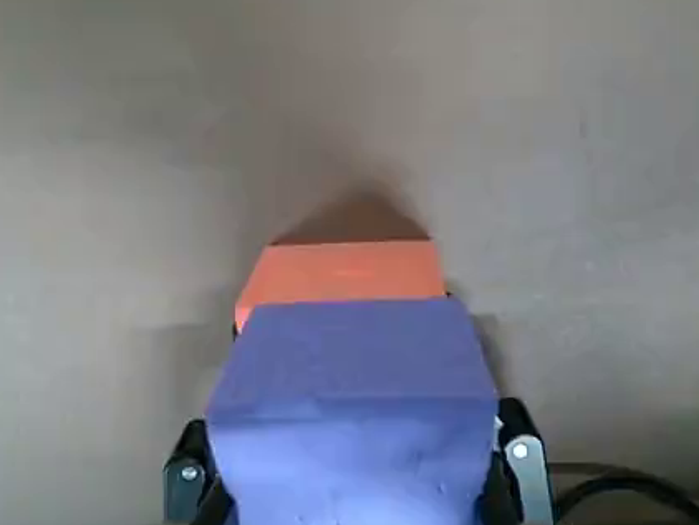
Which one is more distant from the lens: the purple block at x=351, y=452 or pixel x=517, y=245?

Pixel x=517, y=245

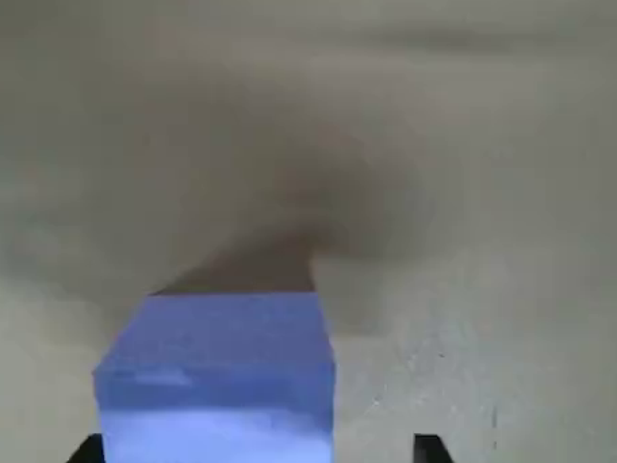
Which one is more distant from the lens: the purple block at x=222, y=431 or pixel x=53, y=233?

Pixel x=53, y=233

